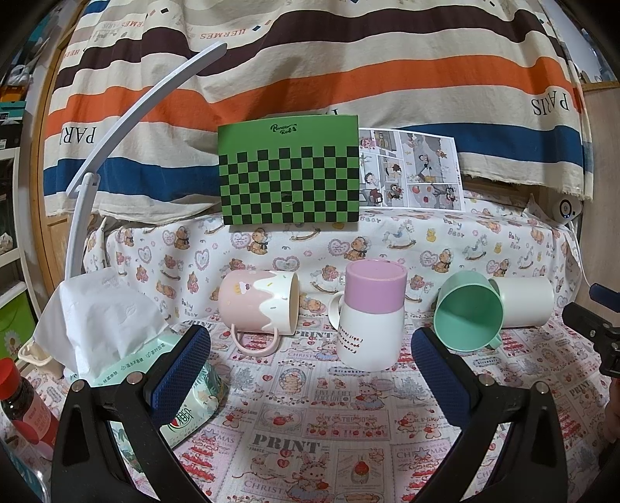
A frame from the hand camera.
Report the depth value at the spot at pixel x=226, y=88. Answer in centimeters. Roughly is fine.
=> Roughly 29 centimeters
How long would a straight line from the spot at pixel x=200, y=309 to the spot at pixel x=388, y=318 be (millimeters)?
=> Roughly 277 millimeters
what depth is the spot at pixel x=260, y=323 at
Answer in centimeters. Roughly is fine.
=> Roughly 27 centimeters
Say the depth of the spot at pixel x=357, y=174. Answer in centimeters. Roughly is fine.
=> Roughly 26 centimeters
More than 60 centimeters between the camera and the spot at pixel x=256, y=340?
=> Nope
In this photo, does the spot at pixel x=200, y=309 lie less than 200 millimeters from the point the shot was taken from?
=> Nope
